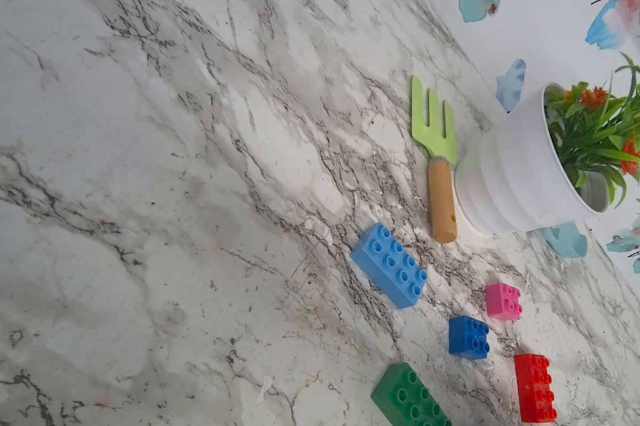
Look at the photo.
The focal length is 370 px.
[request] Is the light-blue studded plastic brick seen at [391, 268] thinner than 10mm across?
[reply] No
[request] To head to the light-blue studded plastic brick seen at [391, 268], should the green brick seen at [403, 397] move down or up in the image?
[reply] Up
